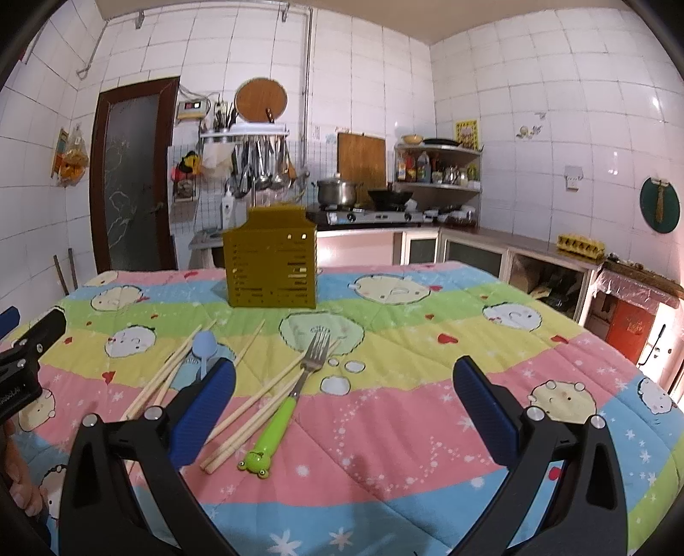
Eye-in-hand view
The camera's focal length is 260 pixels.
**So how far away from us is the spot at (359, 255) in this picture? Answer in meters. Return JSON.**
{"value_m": 1.55}

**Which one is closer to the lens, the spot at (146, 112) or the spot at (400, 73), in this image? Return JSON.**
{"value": "spot at (146, 112)"}

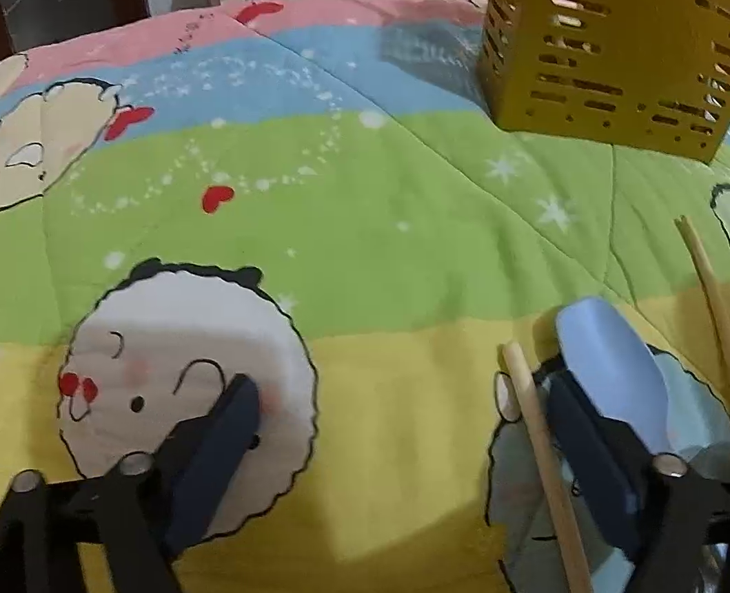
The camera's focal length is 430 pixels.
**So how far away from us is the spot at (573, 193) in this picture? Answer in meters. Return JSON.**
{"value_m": 0.17}

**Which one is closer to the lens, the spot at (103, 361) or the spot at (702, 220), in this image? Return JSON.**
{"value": "spot at (103, 361)"}

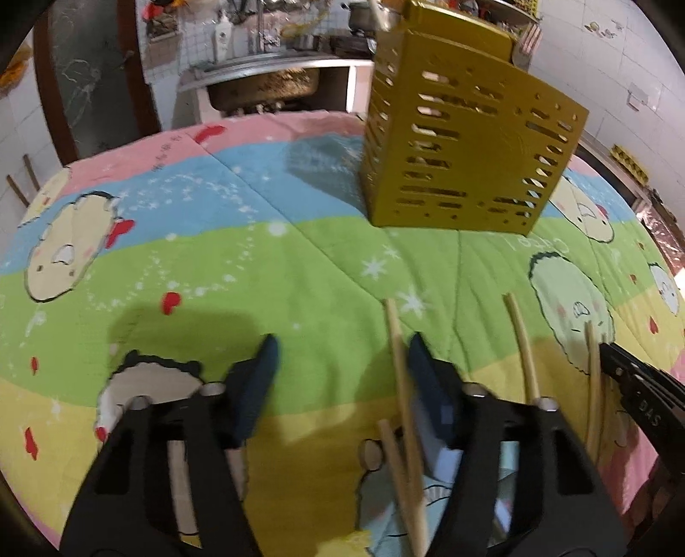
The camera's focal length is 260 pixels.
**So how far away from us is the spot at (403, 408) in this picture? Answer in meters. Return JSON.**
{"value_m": 0.11}

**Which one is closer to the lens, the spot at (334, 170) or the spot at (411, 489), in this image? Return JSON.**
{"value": "spot at (411, 489)"}

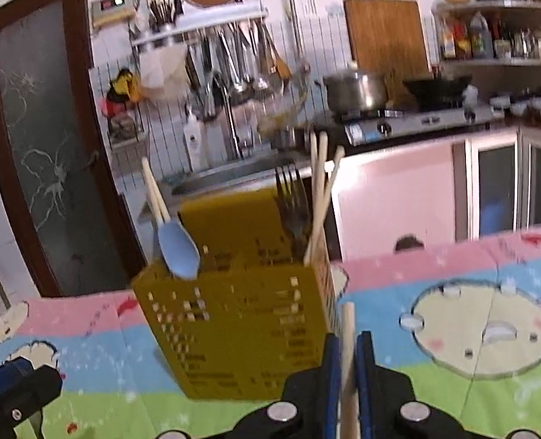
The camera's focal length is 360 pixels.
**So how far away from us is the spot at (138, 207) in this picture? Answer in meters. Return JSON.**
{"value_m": 1.61}

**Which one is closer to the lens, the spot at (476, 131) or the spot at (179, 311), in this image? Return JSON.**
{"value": "spot at (179, 311)"}

